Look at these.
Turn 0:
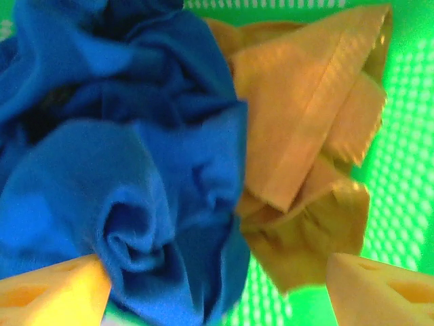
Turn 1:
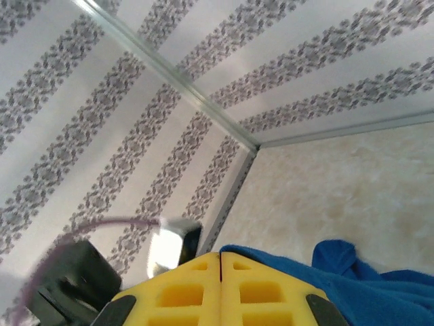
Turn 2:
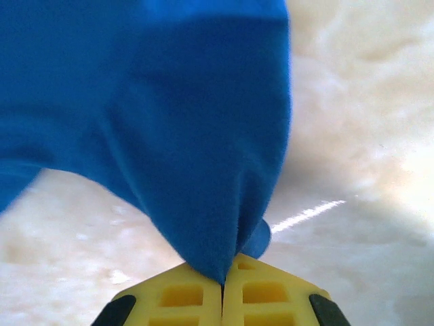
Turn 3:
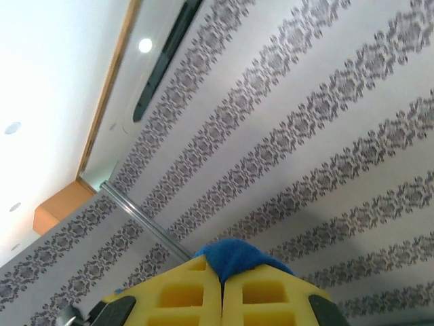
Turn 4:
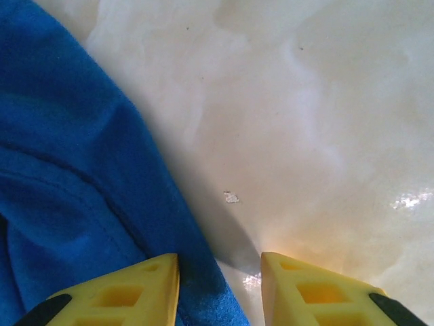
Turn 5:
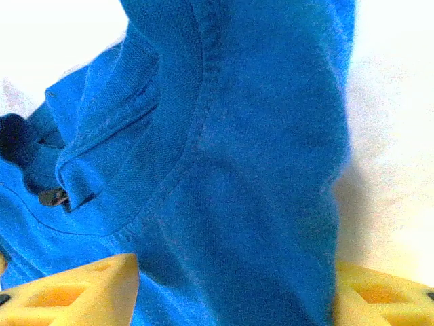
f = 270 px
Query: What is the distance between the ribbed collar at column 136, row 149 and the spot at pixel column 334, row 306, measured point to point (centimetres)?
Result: 7.4 centimeters
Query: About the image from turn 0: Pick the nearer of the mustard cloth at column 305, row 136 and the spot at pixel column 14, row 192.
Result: the spot at pixel column 14, row 192
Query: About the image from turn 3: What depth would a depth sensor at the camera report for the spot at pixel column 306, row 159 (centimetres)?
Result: 62.2 centimeters
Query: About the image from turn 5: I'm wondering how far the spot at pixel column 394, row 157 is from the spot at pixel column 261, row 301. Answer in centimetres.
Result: 5.3 centimeters
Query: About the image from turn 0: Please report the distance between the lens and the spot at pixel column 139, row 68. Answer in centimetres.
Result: 15.5 centimeters
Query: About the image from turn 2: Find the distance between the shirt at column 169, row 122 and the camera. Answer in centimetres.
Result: 14.8 centimeters
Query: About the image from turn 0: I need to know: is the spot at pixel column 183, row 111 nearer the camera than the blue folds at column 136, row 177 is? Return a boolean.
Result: false
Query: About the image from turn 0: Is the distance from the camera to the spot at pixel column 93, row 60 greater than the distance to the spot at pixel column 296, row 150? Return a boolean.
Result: false
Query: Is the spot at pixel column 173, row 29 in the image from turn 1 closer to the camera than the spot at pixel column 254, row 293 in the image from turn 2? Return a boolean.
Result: false
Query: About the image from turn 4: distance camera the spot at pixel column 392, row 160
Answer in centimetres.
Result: 7.5 centimeters
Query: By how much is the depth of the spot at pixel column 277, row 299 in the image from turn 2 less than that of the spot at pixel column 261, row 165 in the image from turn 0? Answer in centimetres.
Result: 12.2 centimeters
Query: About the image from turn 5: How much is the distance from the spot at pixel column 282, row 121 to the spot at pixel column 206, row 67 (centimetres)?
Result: 2.6 centimeters
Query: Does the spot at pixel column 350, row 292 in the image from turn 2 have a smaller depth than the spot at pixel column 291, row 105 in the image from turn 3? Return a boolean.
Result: true
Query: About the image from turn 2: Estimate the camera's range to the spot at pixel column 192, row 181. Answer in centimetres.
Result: 13.8 centimeters
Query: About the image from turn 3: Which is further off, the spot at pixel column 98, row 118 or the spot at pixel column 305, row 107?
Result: the spot at pixel column 98, row 118
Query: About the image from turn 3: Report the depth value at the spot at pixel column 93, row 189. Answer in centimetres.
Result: 408.5 centimeters
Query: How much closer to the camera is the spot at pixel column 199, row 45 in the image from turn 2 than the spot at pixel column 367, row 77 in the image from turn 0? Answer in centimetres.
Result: 4.4 centimeters
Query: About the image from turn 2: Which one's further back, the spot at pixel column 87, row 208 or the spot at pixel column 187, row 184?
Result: the spot at pixel column 87, row 208
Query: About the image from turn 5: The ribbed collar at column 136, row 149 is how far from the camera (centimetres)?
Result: 9.0 centimeters
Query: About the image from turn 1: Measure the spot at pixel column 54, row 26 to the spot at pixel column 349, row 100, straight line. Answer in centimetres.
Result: 73.7 centimeters
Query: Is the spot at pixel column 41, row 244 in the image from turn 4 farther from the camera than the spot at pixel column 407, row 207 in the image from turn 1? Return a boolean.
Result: false
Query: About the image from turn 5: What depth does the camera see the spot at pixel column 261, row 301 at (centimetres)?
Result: 7.7 centimeters
